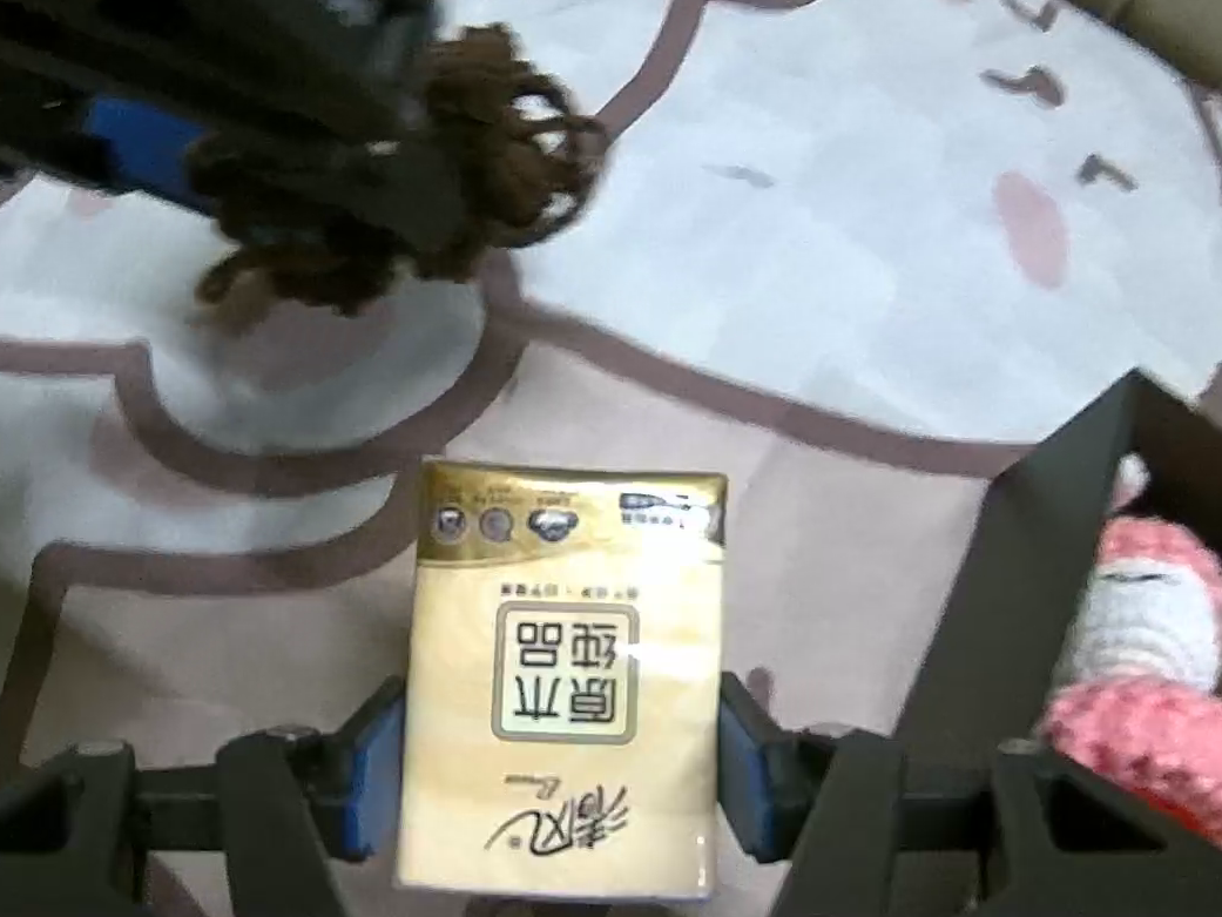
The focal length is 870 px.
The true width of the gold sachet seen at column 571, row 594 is 4.3 centimeters.
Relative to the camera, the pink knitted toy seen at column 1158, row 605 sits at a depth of 16.1 centimeters.
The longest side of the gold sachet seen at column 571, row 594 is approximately 6.0 centimeters.
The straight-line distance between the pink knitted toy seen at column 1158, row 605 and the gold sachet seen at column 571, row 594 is 13.7 centimeters.
